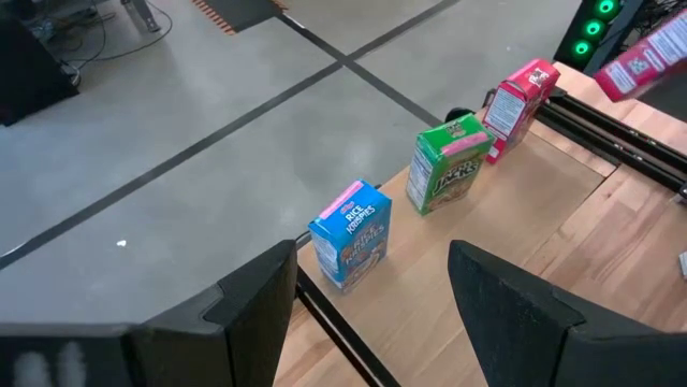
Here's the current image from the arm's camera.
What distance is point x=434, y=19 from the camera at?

~99.8 inches.

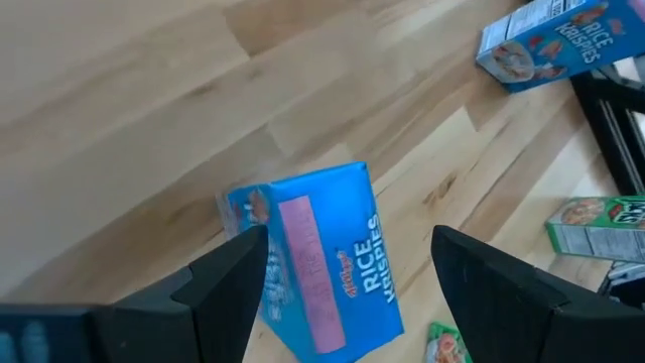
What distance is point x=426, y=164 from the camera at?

~12.1 inches.

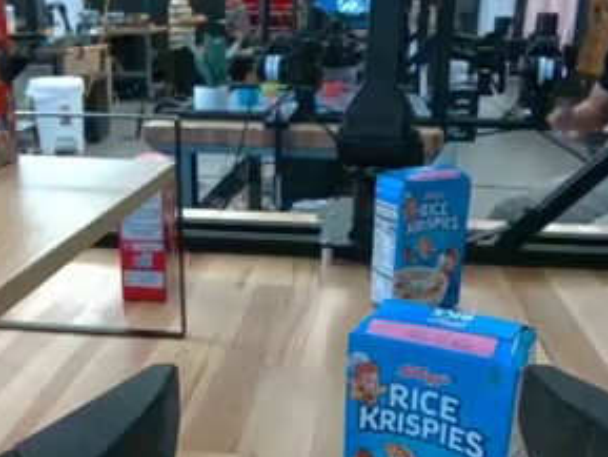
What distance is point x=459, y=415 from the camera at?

~11.0 inches.

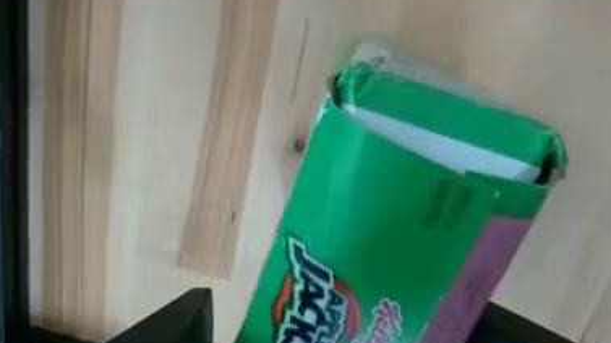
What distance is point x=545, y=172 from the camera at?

~3.1 inches.

